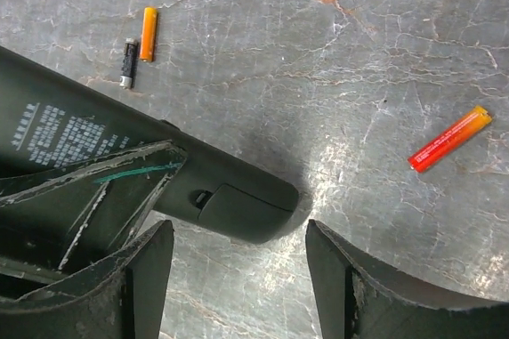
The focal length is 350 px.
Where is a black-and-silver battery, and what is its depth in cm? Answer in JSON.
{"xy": [131, 47], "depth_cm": 29.8}
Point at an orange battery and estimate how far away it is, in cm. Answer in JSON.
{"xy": [477, 118], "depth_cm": 17.1}
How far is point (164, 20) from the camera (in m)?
0.289
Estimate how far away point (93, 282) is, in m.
0.085
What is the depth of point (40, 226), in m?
0.156
